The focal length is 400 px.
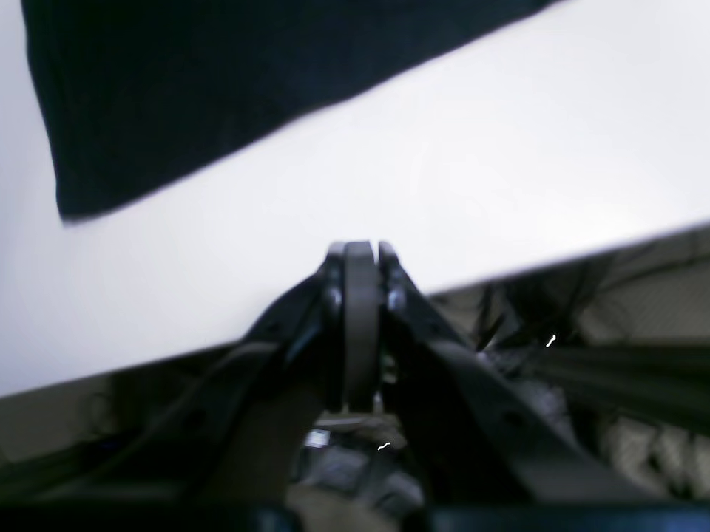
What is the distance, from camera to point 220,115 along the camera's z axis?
7.04 inches

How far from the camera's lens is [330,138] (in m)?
0.164

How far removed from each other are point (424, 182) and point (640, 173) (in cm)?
7.3

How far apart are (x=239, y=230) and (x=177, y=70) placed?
87 mm

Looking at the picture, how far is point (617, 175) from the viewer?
137 millimetres

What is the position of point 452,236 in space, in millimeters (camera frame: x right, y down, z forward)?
(36, -11, 147)

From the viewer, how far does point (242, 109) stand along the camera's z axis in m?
0.177

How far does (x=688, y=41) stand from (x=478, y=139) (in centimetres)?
7.8

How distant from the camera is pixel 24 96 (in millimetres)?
209

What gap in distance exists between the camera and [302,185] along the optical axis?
163 mm

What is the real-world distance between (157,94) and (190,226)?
0.070 meters

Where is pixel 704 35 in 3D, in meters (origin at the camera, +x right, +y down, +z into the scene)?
(0.121, -0.080, 0.138)

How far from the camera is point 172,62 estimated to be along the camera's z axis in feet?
0.621

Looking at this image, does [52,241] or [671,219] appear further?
[52,241]

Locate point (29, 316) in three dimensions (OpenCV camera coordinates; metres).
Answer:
(-0.149, 0.023, 0.183)

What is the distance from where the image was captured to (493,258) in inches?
5.60

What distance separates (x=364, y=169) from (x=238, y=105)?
0.220 ft

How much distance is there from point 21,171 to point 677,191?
0.928 feet

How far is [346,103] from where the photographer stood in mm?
166
